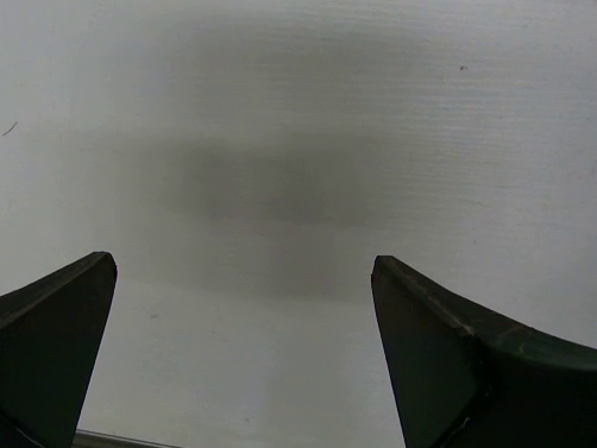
(1) Point 169,404 is it farther from camera than point 263,162?
Solution: Yes.
(2) If I'm looking through this camera, how far away is point 486,295? Round it.
Solution: 0.25 meters.
(3) Point 331,328 is how far from the camera? Round it.
Solution: 0.28 meters.
(4) I need to know which of point 133,241 and point 398,11 is farther from the camera.
Solution: Point 133,241.
(5) From point 133,241, how far is point 44,60? Round it.
Solution: 0.10 meters.
(6) Checking: how far is point 44,60 from my camera right now? Round it.
Solution: 0.21 meters.
(7) What is the Euclidean distance between point 169,404 and point 263,162? Round it.
Solution: 0.20 meters.
